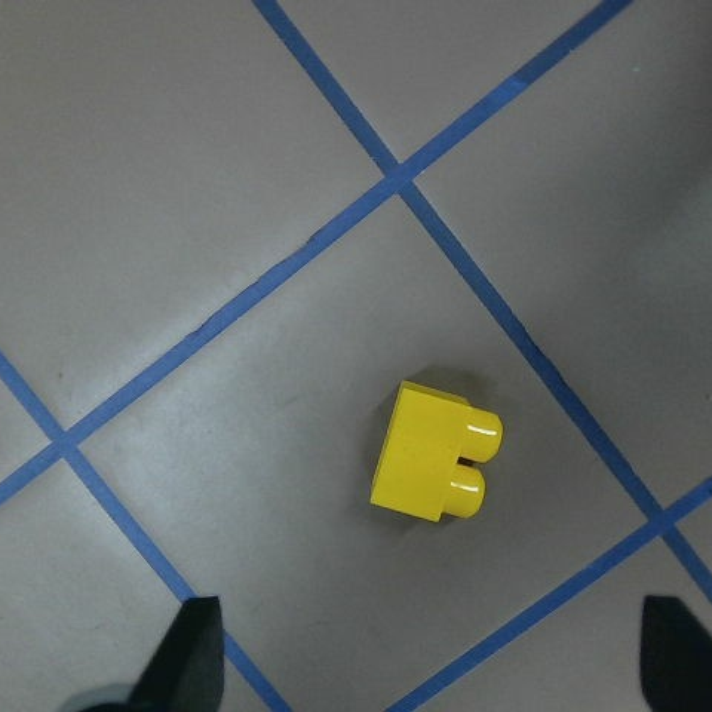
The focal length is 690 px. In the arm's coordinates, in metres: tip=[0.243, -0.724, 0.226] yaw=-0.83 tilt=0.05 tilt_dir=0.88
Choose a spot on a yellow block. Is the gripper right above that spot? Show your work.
Yellow block: at (420, 481)
Spot straight below the gripper: (413, 446)
Offset right in the picture ~ 0.002 m
Offset up in the picture ~ -0.018 m
Picture right, in the arm's axes = (cos(yaw), sin(yaw)) = (cos(-0.83), sin(-0.83)) = (0.675, -0.738)
Picture up, in the arm's axes = (-sin(yaw), cos(yaw)) = (0.738, 0.675)
Move = offset right * picture right + offset up * picture up = 0.002 * (0.675, -0.738) + (-0.018) * (0.738, 0.675) = (-0.012, -0.014) m
Target = tip + move = (0.243, -0.724) + (-0.012, -0.014) = (0.231, -0.738) m
Length of the move = sqrt((-0.012)**2 + (-0.014)**2) = 0.018 m
Lined up (within 0.02 m)? 0.018 < 0.02, so yes
